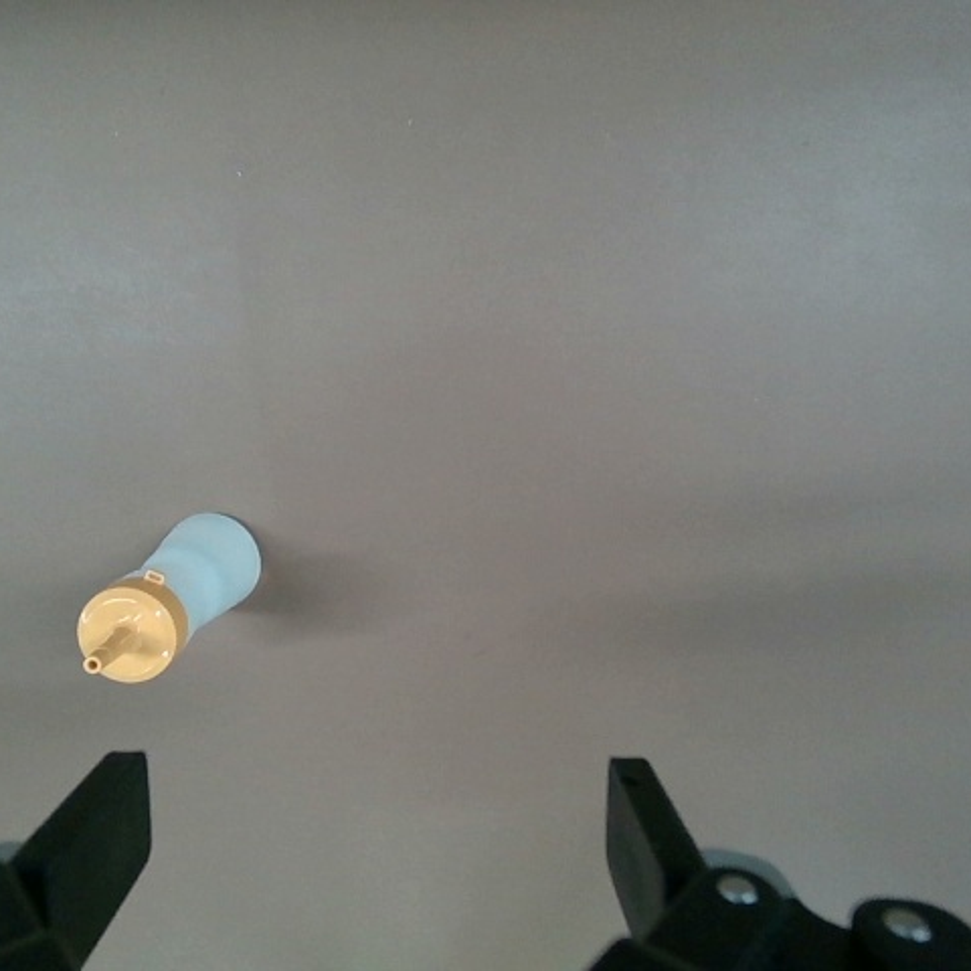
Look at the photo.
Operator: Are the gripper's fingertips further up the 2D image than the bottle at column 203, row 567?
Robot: No.
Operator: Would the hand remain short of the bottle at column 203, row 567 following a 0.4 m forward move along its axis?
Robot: No.
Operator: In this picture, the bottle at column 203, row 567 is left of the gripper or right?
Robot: Left.
